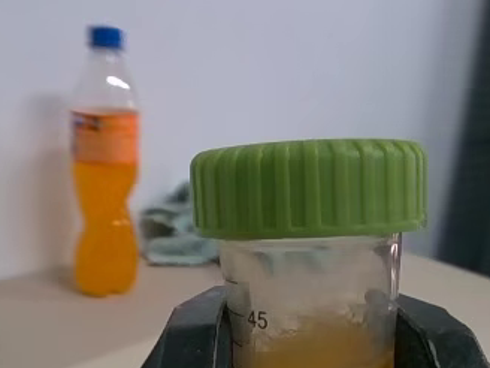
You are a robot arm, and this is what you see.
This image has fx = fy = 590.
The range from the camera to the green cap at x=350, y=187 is 74 millimeters.
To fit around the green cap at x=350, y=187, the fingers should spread 12 millimeters.
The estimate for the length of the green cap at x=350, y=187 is 33 millimeters.
